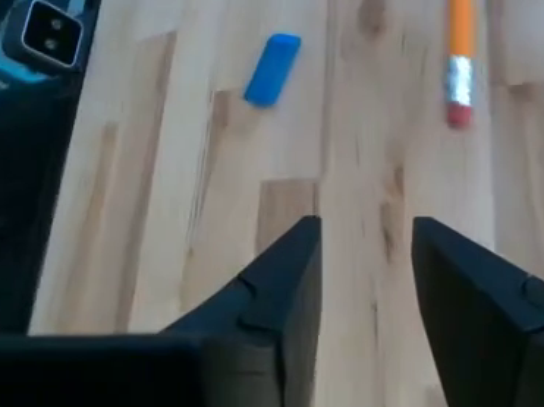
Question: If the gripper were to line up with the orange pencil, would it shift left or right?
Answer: right

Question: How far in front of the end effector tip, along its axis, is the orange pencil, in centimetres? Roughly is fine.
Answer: 17 cm

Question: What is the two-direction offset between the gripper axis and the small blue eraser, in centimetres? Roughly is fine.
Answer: left by 4 cm / up by 1 cm

